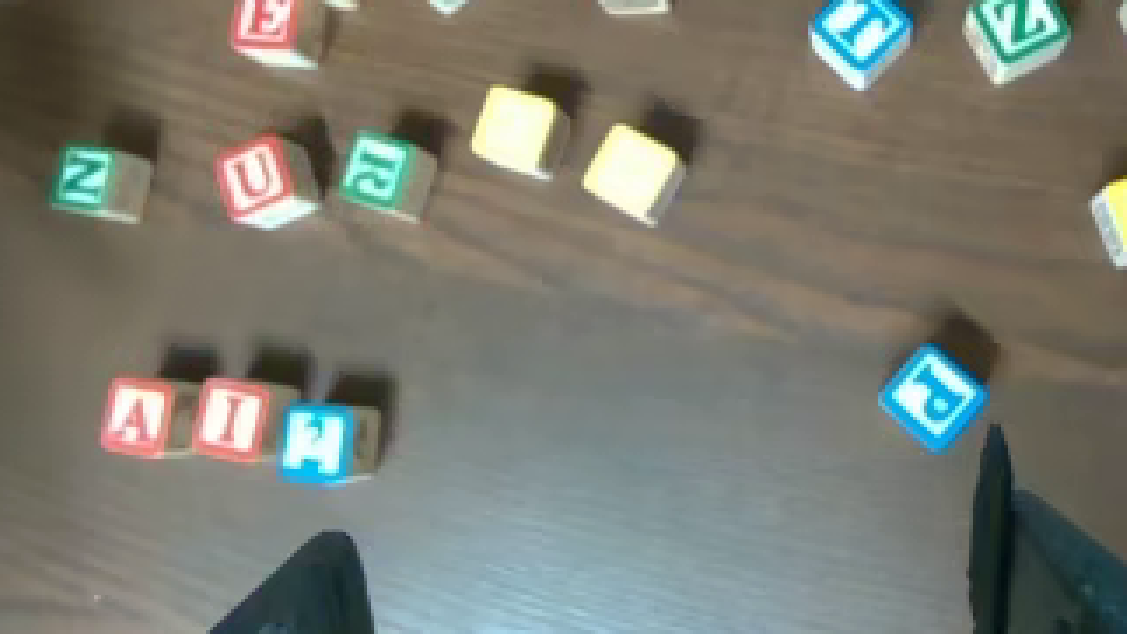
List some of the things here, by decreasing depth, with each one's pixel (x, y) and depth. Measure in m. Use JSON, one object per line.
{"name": "green letter cube", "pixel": [89, 180], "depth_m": 0.511}
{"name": "green letter cube", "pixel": [383, 173], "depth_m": 0.486}
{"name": "yellow cube", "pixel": [519, 131], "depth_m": 0.477}
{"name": "yellow cube", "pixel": [631, 173], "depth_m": 0.465}
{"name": "blue letter cube", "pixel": [932, 397], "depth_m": 0.430}

